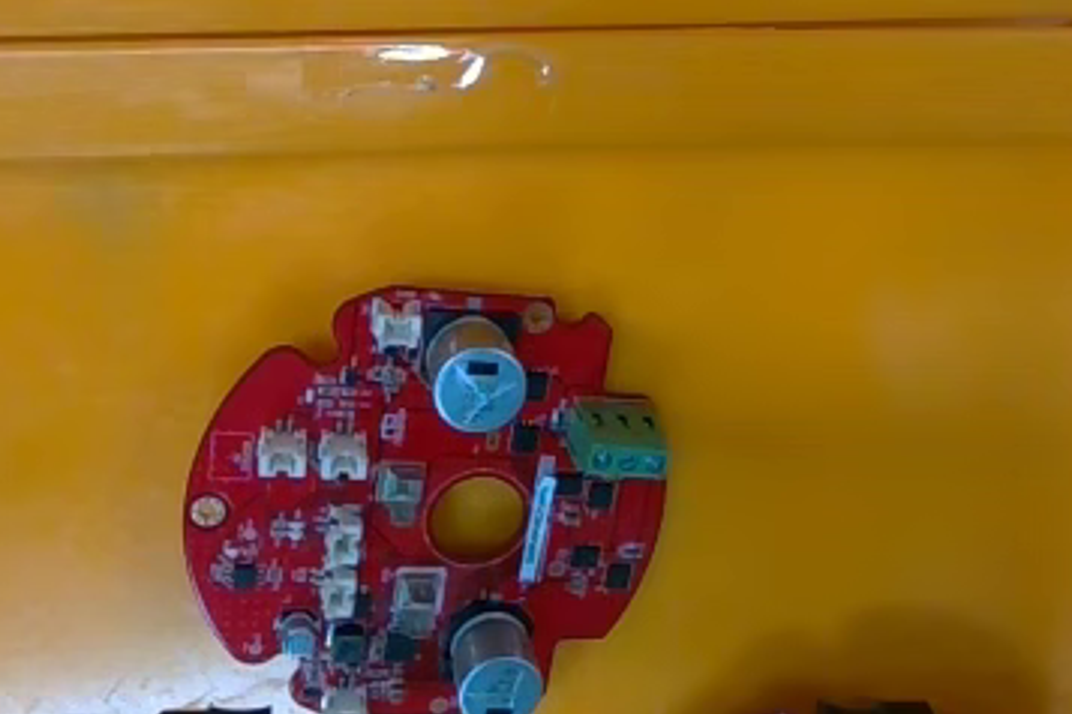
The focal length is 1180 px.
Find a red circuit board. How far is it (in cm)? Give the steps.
Location: (250, 553)
Edge pixels: (192, 579), (566, 448)
Span in the image = √((566 - 192)² + (579 - 448)²) = 396 px
True span ≈ 7.5 cm
Depth = focal length · true span / span in the image = 1180 · 7.5 / 396 = 22.3 cm
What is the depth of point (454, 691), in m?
0.24
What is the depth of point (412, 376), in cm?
21.5
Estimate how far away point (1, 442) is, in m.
0.23
